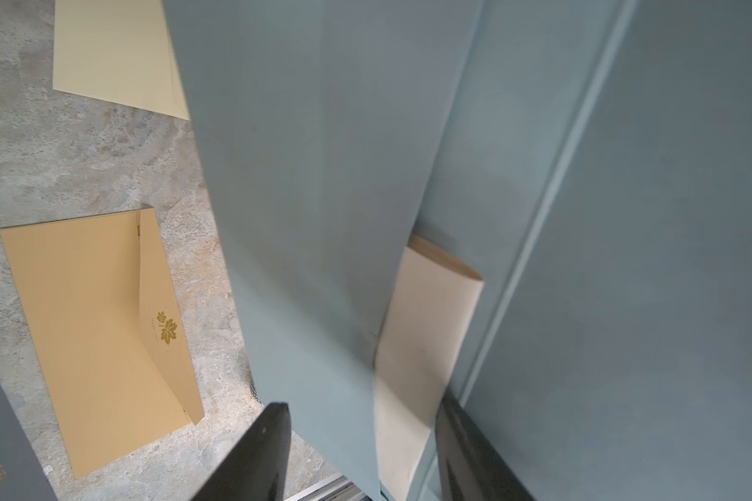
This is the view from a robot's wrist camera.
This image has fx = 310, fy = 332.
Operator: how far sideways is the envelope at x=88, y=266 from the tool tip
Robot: Left: 25.3 cm.
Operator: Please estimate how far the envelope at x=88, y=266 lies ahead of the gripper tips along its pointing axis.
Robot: 18.1 cm.
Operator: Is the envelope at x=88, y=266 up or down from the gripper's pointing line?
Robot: Down.
